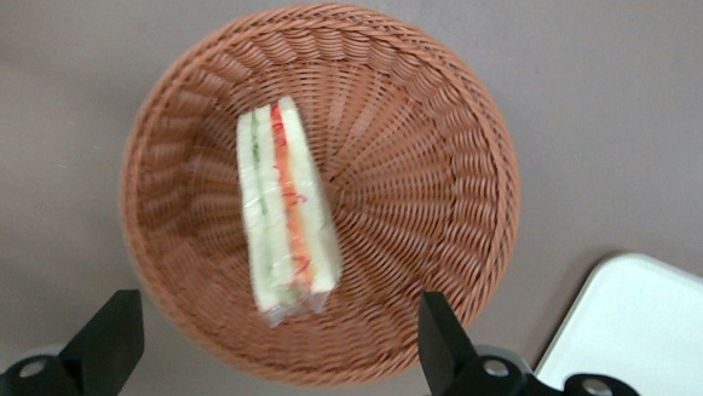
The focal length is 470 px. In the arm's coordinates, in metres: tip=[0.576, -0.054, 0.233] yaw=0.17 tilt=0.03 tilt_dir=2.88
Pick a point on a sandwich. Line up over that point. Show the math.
Sandwich: pixel (283, 208)
Spot straight below the gripper: (305, 195)
Offset right in the image ≈ -0.014 m
Offset up in the image ≈ -0.008 m
Image right, in the arm's axes = (cos(yaw), sin(yaw)) = (cos(0.17), sin(0.17)) = (0.986, 0.169)
Image up, in the arm's axes = (-sin(yaw), cos(yaw)) = (-0.169, 0.986)
Move = offset right × image right + offset up × image up = -0.014 × (0.986, 0.169) + (-0.008) × (-0.169, 0.986) = (-0.012, -0.010) m
Target = tip + move = (0.576, -0.054) + (-0.012, -0.010) = (0.564, -0.064) m
Distance to move = √((-0.012)² + (-0.010)²) = 0.016 m
Lined up to begin with (within 0.02 m)? 0.016 < 0.02, so yes
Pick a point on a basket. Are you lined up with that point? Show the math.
Basket: pixel (437, 95)
Spot straight below the gripper: (305, 195)
Offset right in the image ≈ 0.096 m
Offset up in the image ≈ 0.061 m
Image right, in the arm's axes = (cos(yaw), sin(yaw)) = (cos(0.17), sin(0.17)) = (0.986, 0.169)
Image up, in the arm's axes = (-sin(yaw), cos(yaw)) = (-0.169, 0.986)
Move = offset right × image right + offset up × image up = 0.096 × (0.986, 0.169) + 0.061 × (-0.169, 0.986) = (0.084, 0.076) m
Target = tip + move = (0.576, -0.054) + (0.084, 0.076) = (0.660, 0.022) m
Distance to move = √(0.084² + 0.076²) = 0.113 m
Lined up (within 0.02 m)? 0.113 ≥ 0.02, so no
